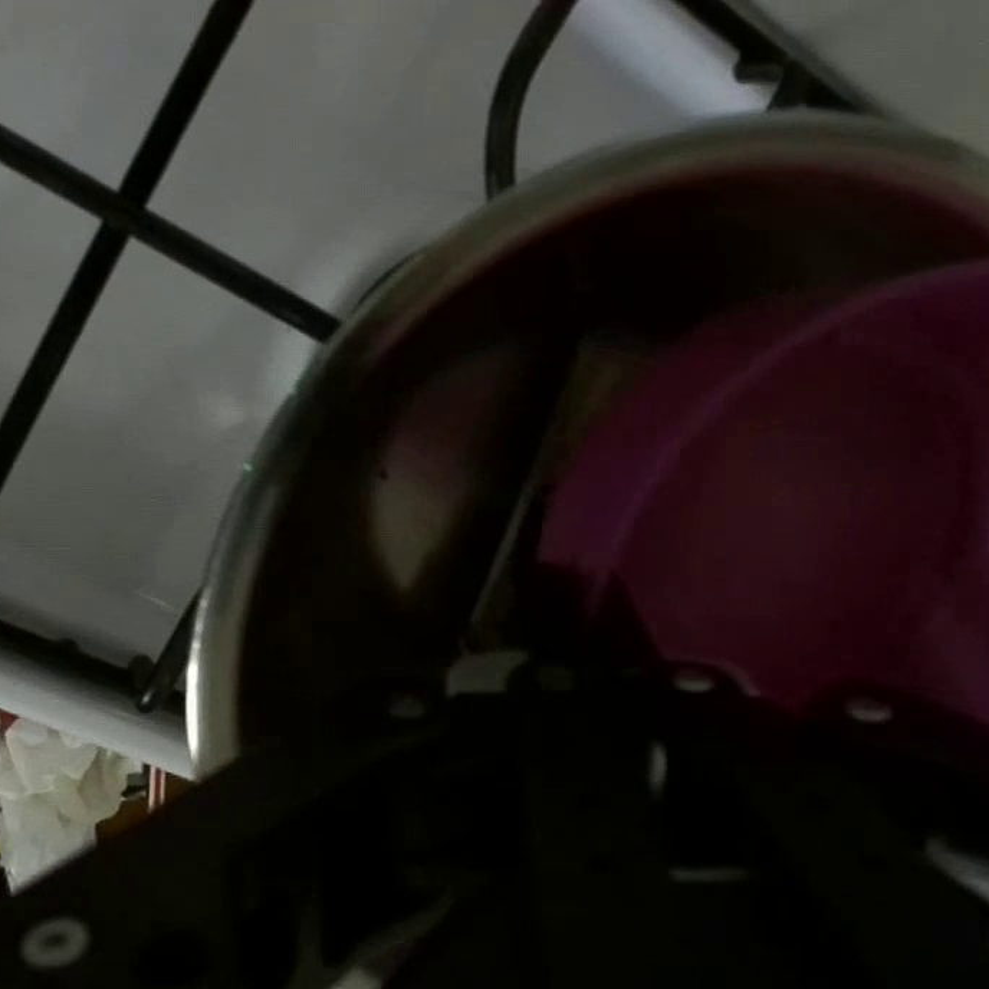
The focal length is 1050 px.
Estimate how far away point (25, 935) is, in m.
0.086
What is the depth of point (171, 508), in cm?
29.9
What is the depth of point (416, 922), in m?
0.121
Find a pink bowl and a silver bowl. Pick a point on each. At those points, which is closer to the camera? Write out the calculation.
Pink bowl: pixel (910, 490), depth ≈ 19.5 cm
Silver bowl: pixel (743, 210), depth ≈ 15.6 cm
Depths: 15.6 < 19.5
Answer: silver bowl
